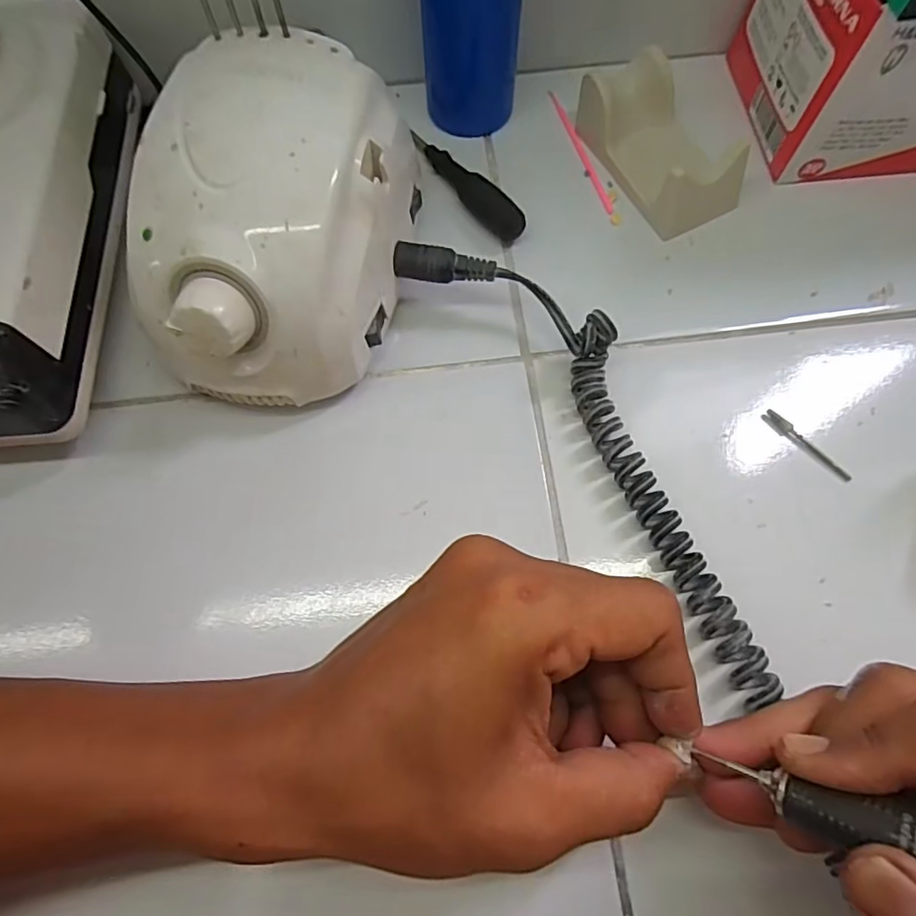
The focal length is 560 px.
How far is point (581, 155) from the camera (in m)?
0.312
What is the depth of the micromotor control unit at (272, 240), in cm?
24.8
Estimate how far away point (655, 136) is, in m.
0.277
